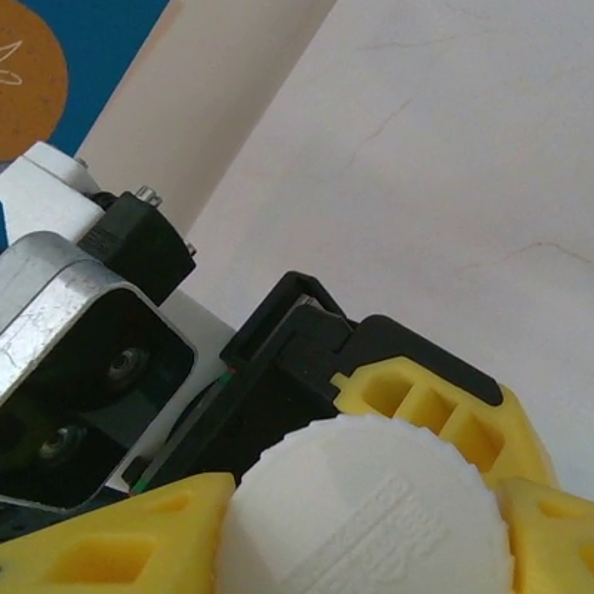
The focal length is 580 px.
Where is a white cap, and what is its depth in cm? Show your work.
Location: (366, 542)
Opposite edges: (222, 534), (507, 534)
Span in pixels = 507 - 222 = 285 px
Real span ≈ 3.8 cm
Depth = focal length * real span / span in pixels = 580 * 3.8 / 285 = 7.7 cm
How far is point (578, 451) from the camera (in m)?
0.341
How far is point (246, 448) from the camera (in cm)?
14.8
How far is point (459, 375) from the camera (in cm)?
13.5
